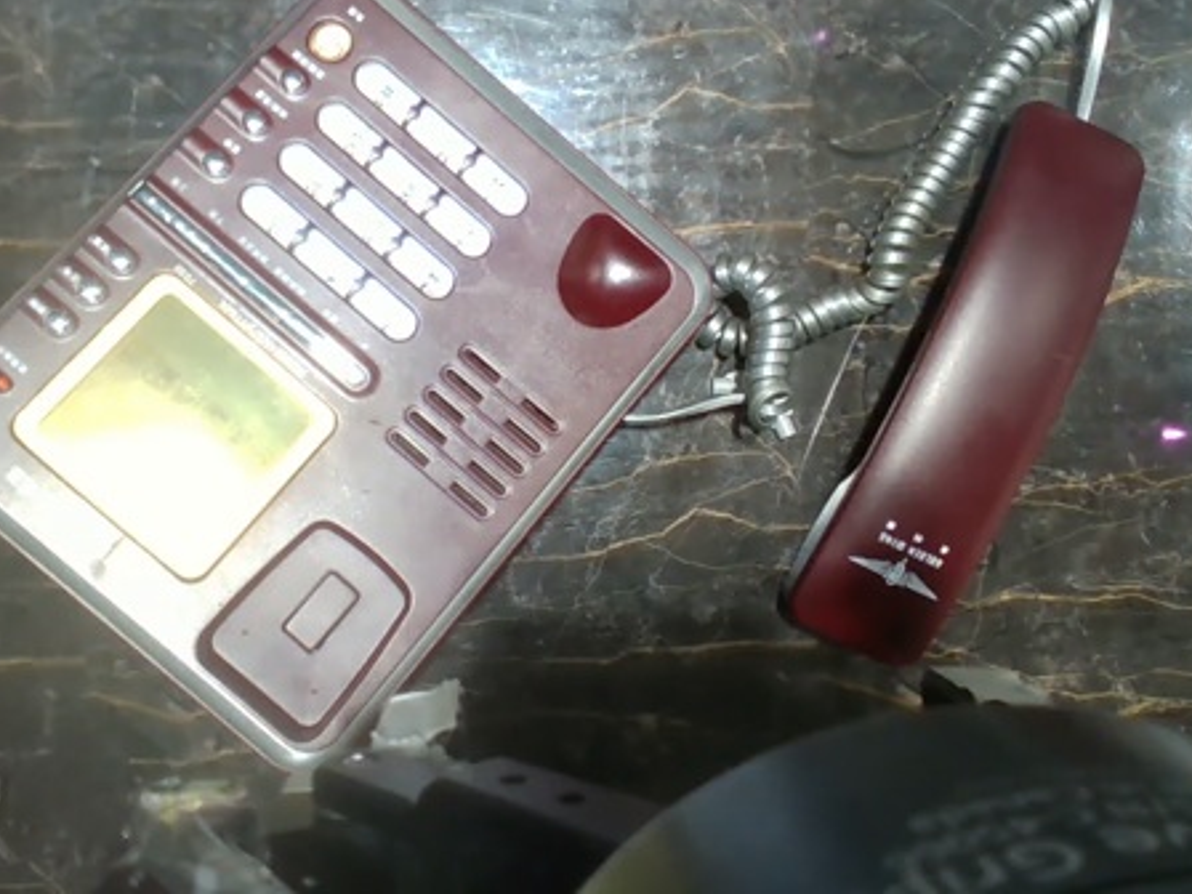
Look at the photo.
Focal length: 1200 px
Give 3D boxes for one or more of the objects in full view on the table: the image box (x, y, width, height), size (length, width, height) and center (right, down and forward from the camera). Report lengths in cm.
1. maroon telephone handset: [780, 104, 364, 561], [18.8, 5.2, 3.5], [12.1, -2.1, 41.9] cm

